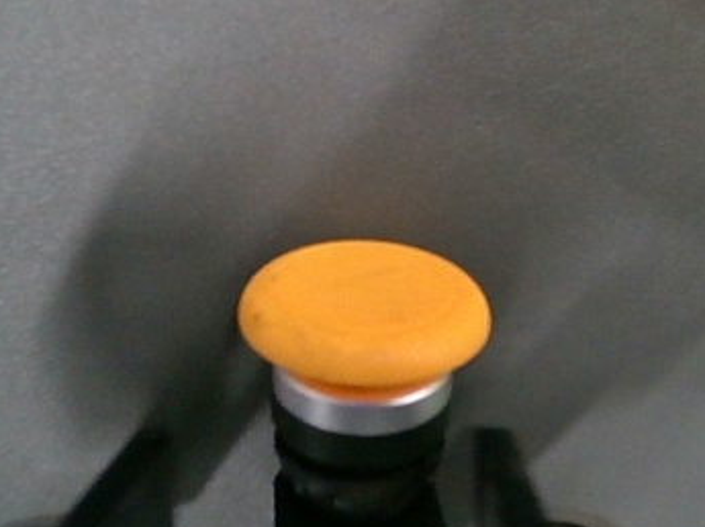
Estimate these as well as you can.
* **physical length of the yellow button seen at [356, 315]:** 3.9 centimetres
